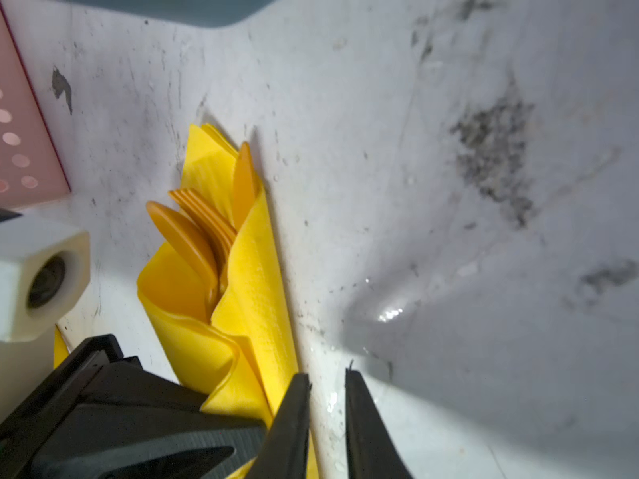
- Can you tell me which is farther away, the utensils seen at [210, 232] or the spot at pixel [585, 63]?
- The utensils seen at [210, 232].
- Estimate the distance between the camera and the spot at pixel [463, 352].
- 0.078 meters.
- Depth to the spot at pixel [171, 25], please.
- 0.104 meters.
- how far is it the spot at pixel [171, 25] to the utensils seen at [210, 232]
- 0.078 meters.
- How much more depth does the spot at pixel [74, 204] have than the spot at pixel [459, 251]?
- 0.165 meters.
